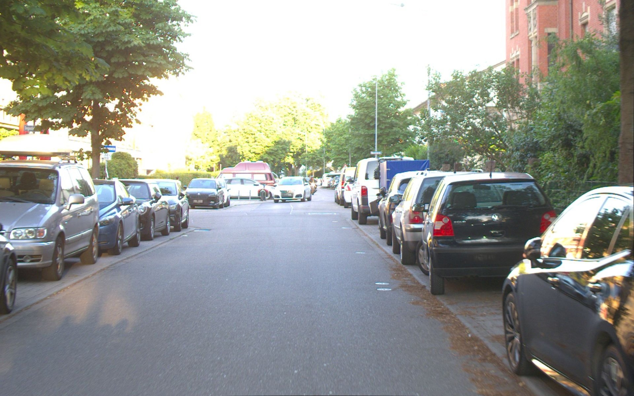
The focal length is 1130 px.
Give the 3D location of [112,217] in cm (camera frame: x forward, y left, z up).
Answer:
(2081, 372, -44)

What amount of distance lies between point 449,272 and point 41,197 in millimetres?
6266

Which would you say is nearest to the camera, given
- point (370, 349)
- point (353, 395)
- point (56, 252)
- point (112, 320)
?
point (353, 395)

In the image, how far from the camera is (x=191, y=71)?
33137 millimetres

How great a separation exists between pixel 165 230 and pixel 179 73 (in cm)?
734

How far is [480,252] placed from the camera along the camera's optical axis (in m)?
13.3

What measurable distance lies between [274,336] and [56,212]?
21.0 feet

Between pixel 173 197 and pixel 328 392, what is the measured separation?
68.8 ft

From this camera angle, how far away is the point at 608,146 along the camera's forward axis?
20.5m

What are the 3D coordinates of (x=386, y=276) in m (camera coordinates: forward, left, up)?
(16.69, -1.06, -1.21)

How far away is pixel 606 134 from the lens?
20.2 metres

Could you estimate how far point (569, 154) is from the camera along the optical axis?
23528 mm

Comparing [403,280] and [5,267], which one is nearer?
[5,267]

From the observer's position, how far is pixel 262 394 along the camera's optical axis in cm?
789

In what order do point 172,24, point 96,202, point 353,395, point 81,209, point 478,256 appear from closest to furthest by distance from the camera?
point 353,395, point 478,256, point 81,209, point 96,202, point 172,24

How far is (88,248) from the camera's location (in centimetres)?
1757

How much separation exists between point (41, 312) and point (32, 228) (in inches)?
103

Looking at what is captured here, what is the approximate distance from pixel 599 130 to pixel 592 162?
3182 mm

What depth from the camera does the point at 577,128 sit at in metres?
23.0

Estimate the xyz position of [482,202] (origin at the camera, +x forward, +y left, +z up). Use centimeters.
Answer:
(1361, -202, -10)

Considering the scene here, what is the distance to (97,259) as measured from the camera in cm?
1865

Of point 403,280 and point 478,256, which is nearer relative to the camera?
point 478,256
